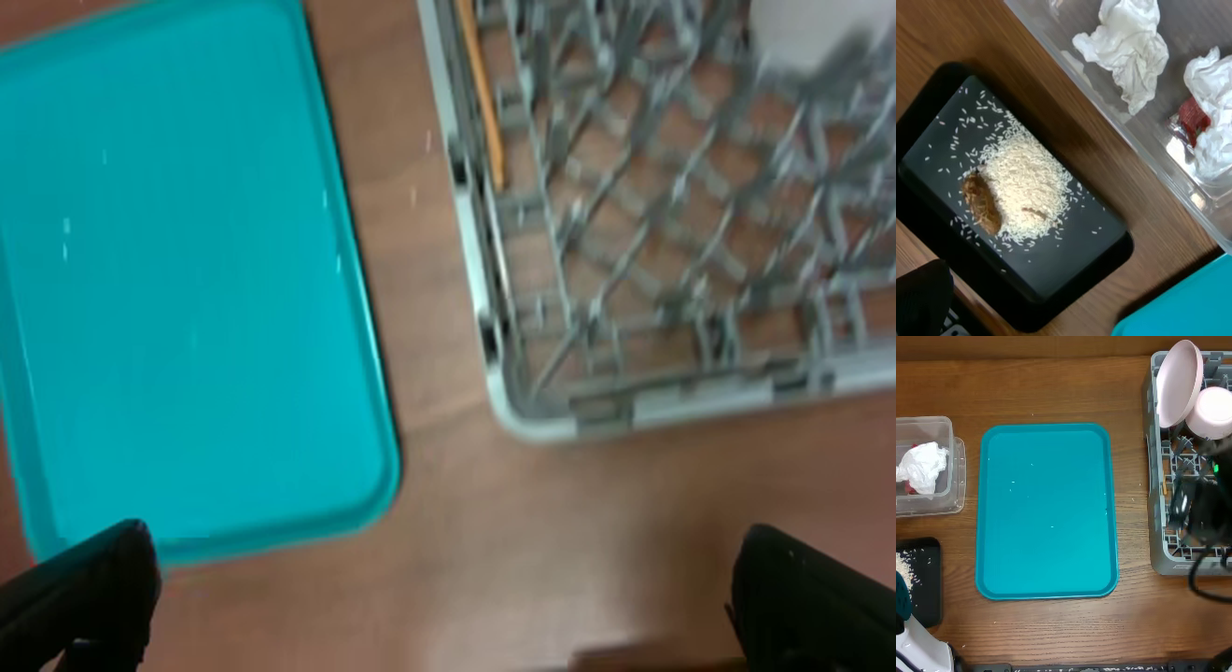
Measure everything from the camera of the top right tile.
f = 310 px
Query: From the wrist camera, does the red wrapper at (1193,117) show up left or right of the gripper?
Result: Hmm, right.
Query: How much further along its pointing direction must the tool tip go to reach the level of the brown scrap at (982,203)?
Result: Close to 22.1 cm.
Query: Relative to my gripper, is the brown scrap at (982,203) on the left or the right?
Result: Left for the brown scrap at (982,203).
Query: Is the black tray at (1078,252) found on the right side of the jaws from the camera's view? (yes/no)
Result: no
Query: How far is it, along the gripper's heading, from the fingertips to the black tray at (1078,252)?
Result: 21.2 cm from the fingertips.
